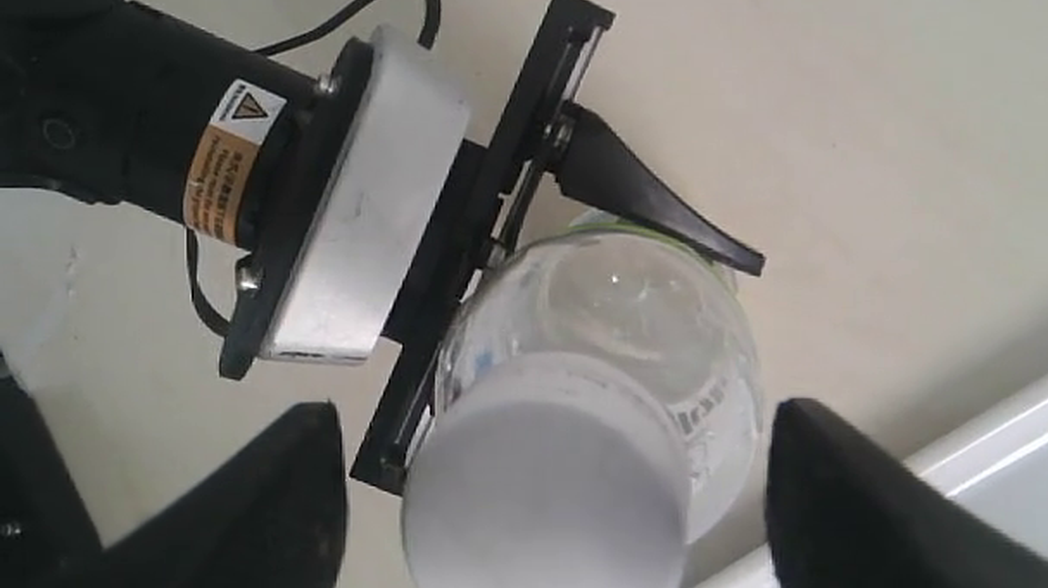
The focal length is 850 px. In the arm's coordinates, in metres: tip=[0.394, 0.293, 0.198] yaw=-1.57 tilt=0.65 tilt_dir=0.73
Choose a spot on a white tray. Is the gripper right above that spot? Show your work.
White tray: at (1022, 466)
Going straight down, the gripper lands at: (560, 465)
Offset right in the picture ≈ 0.068 m
Offset up in the picture ≈ -0.023 m
Picture right, in the arm's axes = (cos(yaw), sin(yaw)) = (cos(-1.57), sin(-1.57)) = (0.001, -1.000)
Picture up, in the arm's axes = (-sin(yaw), cos(yaw)) = (1.000, 0.001)
Move = offset right × picture right + offset up × picture up = 0.068 × (0.001, -1.000) + (-0.023) × (1.000, 0.001) = (-0.023, -0.068) m
Target = tip + move = (0.394, 0.293) + (-0.023, -0.068) = (0.371, 0.225) m
Length of the move = √((-0.023)² + (-0.068)²) = 0.072 m
Lined up (within 0.02 m)? 0.072 ≥ 0.02, so no
